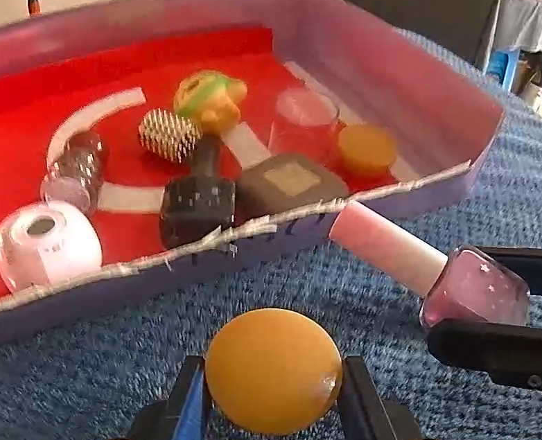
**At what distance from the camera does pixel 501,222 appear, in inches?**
Approximately 9.6 inches

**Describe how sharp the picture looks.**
Somewhat soft and grainy

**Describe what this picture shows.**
A gripper's dark jaws reach in near a small pink bottle and a round orange object, in front of a red-lined box of assorted small items on blue fabric.

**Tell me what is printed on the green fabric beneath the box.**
The fabric beneath the box is blue, not green, and it has a woven texture with no clear print.

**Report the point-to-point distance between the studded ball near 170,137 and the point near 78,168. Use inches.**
Approximately 2.3 inches

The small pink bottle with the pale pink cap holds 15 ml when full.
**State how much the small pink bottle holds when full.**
The small pink bottle holds 15 ml when full.

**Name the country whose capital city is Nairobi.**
Nairobi is the capital of Kenya.

